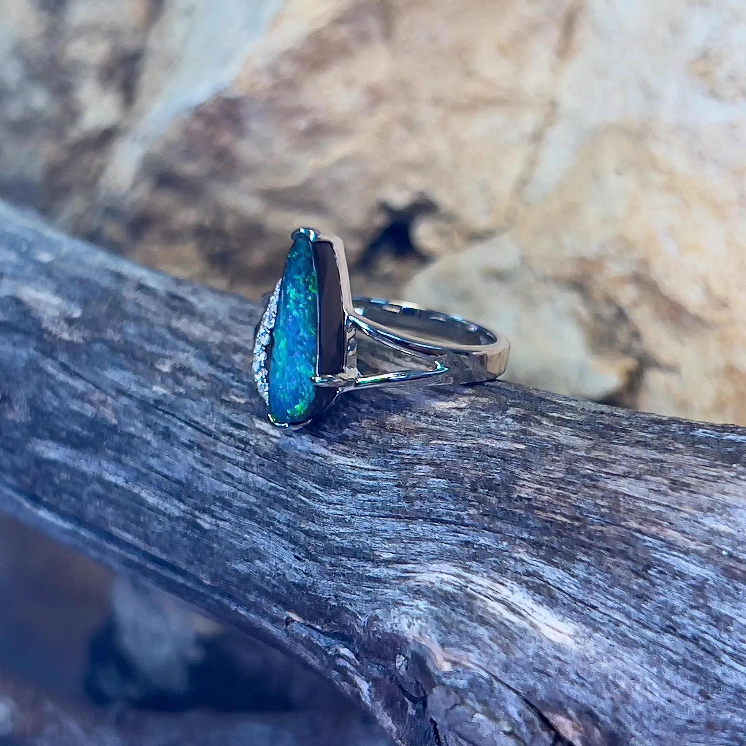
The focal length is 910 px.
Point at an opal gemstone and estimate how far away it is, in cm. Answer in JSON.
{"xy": [295, 339], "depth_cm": 8.2}
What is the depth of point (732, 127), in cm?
8.7
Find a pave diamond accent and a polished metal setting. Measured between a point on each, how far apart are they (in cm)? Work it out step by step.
Pave diamond accent: at (264, 344), depth: about 8.4 cm
Polished metal setting: at (394, 333), depth: about 8.2 cm
Gap across the image: about 1.2 cm
Depth gap = 8.4 - 8.2 = 0.2 cm
Distance = sqrt(gap across the image^2 + depth gap^2) = sqrt(1.2^2 + 0.2^2) = 1.2 cm
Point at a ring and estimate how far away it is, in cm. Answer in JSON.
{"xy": [333, 330], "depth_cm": 8.2}
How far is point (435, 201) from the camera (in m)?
0.114
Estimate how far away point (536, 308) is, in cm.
10.3
